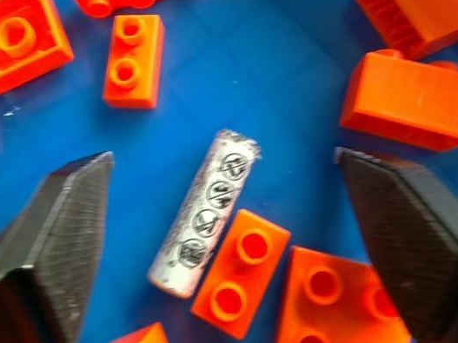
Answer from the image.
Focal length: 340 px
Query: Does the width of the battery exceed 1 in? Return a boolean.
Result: false
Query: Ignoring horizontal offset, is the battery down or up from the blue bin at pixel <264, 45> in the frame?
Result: down
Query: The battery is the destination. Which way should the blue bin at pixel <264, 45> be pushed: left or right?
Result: left
